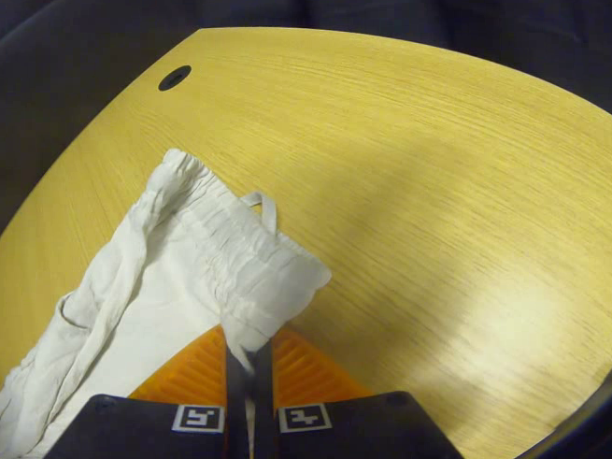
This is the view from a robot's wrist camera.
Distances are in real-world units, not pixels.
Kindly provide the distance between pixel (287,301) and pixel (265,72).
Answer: 24.1 centimetres
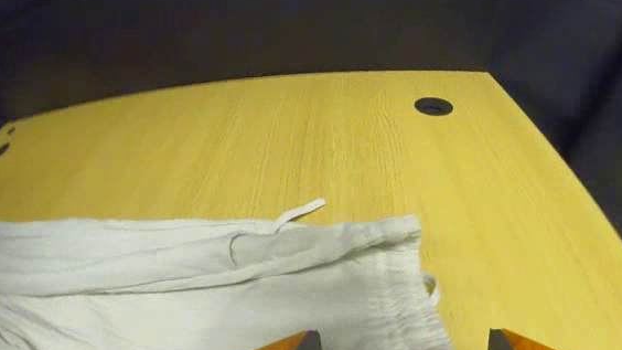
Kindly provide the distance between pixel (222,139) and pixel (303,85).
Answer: 17.6 centimetres
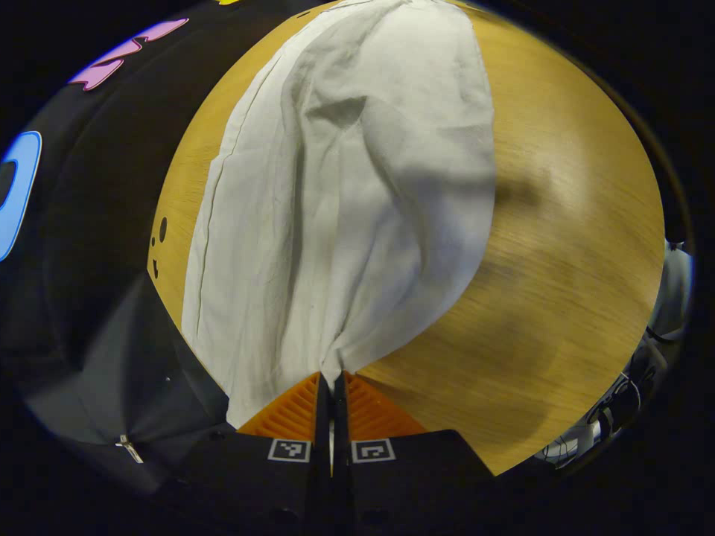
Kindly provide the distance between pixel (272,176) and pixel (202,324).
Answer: 20.9 centimetres
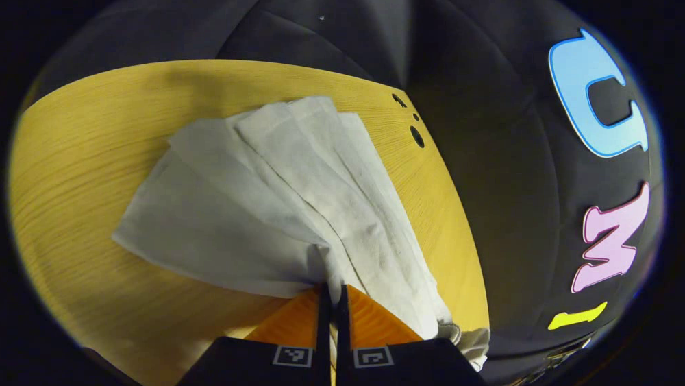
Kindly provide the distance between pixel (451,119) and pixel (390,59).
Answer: 23.1 centimetres
